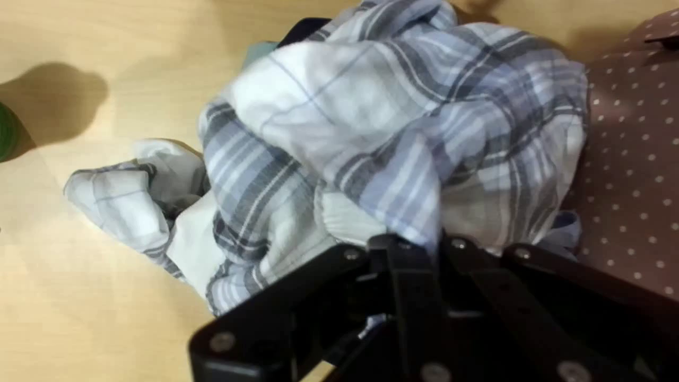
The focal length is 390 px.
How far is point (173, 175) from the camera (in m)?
0.331
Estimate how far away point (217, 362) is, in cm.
8.0
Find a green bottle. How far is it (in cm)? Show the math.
Position in the image: (8, 118)
Edge pixels: (9, 109), (9, 155)
Size in pixels = 155 - 109 = 46 px
Actual size: about 4.3 cm
Depth = focal length * actual size / size in pixels = 390 * 4.3 / 46 = 36.5 cm
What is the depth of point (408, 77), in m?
0.141
